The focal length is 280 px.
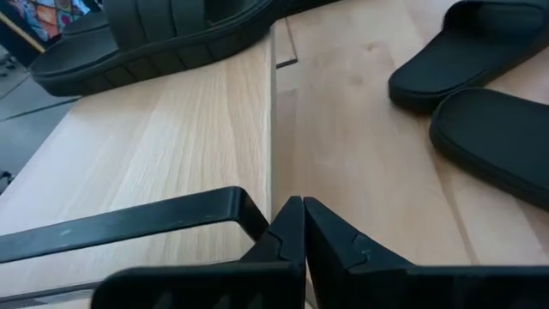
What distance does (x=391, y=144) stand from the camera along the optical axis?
296 mm

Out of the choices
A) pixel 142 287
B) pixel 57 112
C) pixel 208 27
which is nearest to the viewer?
pixel 142 287

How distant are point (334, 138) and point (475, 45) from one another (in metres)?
0.198

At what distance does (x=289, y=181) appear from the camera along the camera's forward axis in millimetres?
307

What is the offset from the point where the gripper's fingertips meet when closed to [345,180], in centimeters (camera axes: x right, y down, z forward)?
(6.0, 0.4, 17.4)

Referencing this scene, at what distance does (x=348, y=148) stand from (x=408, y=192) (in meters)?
0.082

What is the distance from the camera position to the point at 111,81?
0.251m

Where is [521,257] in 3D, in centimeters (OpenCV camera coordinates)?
(17.2, 7.0, 19.3)

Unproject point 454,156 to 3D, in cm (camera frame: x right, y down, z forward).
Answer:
(15.7, -0.1, 24.3)

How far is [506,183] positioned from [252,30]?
0.757 ft

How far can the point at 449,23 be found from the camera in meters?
0.352

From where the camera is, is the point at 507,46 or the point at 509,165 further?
the point at 507,46

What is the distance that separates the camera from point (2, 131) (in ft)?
10.425

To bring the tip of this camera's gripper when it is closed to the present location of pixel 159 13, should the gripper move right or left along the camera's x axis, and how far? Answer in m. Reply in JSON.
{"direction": "left", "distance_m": 0.099}

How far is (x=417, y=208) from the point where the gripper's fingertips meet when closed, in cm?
17.5

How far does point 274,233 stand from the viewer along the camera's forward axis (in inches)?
2.88

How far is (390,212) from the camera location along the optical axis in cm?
24.6

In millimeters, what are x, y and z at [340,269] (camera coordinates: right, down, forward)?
(14, 25, 63)

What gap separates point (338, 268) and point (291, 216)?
0.078 feet

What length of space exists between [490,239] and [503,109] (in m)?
0.118

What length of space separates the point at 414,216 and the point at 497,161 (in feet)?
0.251

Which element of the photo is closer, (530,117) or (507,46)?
(530,117)

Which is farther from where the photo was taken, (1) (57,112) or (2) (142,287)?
(1) (57,112)

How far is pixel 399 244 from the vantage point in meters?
0.226

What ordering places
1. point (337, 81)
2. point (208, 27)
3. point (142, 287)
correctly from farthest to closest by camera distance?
point (337, 81) → point (208, 27) → point (142, 287)

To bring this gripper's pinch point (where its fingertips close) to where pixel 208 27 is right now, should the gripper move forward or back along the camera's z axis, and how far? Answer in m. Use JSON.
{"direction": "forward", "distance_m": 0.103}

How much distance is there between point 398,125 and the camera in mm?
310
